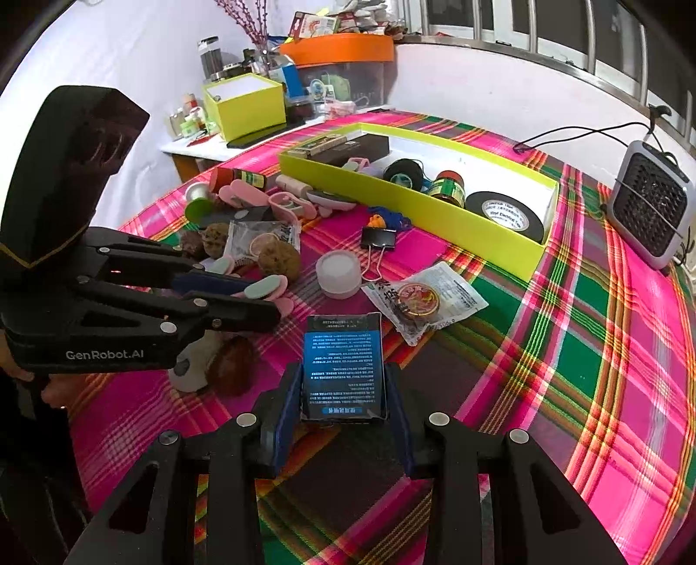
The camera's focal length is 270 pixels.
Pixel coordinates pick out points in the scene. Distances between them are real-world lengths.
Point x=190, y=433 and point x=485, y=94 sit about 77 cm from each other.
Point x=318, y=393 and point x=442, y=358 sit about 7 cm from each other.
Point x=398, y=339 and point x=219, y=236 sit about 15 cm from each other.
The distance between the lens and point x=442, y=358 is 14 cm.
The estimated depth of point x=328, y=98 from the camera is 54 cm.
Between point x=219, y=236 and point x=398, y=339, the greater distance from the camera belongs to point x=219, y=236.
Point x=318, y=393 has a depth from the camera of 11 cm.
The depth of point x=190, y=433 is 12 cm.
